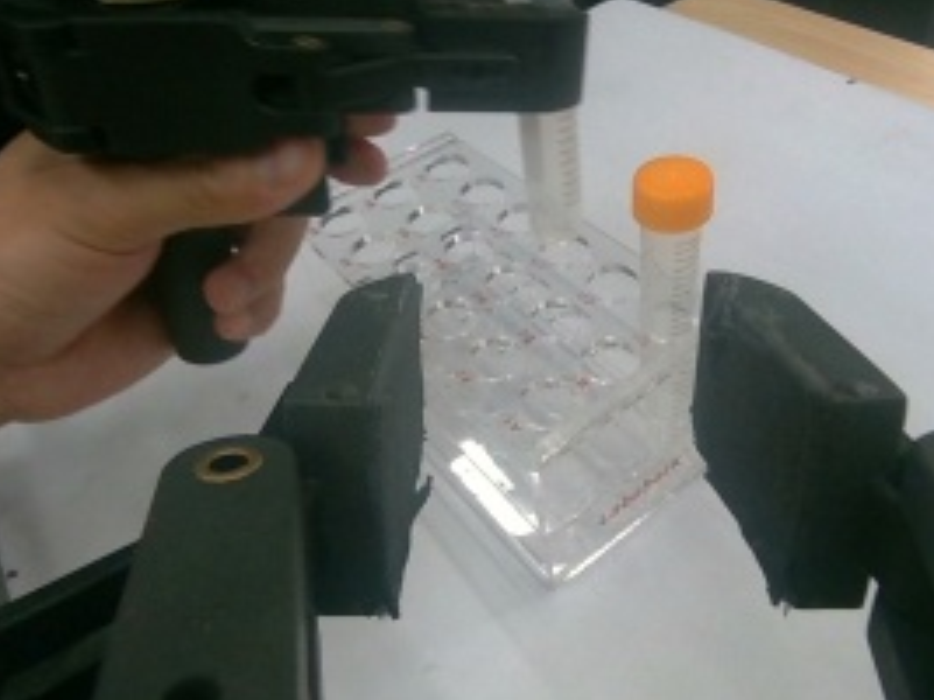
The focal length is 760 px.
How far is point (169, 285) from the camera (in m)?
0.223
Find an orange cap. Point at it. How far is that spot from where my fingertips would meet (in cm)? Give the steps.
Where the fingertips would meet: pixel (566, 387), depth ≈ 11.2 cm
Orange cap: pixel (673, 176), depth ≈ 19.5 cm
Forward = object depth - fingertip depth = 19.5 - 11.2 = 8.3 cm
Right of the fingertips ≈ 3.4 cm
Down from the fingertips ≈ -4.9 cm
Straight-line distance = √(forward² + right² + down²) = √(8.3² + 3.4² + (-4.9)²) = 10.2 cm
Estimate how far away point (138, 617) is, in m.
0.053
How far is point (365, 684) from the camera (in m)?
0.233
